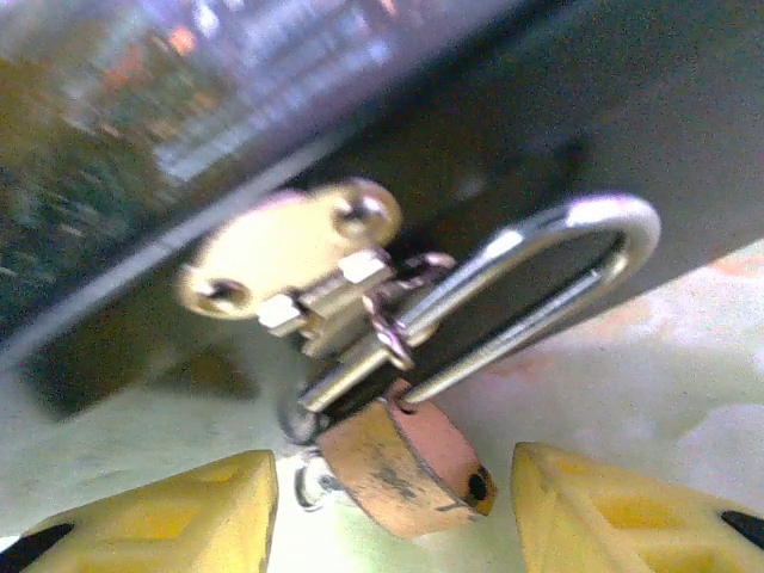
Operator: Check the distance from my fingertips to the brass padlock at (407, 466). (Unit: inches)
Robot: around 0.4 in
